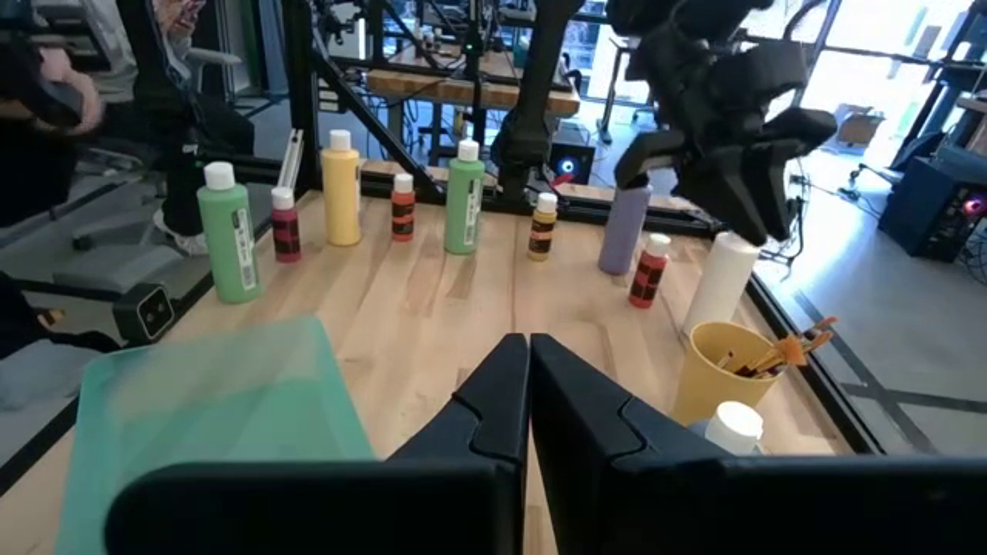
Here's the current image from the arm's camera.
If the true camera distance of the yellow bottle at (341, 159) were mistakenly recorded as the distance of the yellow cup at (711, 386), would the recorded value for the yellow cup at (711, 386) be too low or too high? Too high.
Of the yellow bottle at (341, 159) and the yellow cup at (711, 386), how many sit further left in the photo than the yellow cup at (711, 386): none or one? One.
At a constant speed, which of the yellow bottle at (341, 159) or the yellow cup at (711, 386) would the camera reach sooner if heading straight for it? The yellow cup.
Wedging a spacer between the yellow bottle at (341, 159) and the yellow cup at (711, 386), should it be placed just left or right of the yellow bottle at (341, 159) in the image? Right.
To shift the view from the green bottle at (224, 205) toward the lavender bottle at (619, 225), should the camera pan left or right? Right.
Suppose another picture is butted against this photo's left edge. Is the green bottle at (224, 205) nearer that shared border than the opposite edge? Yes.
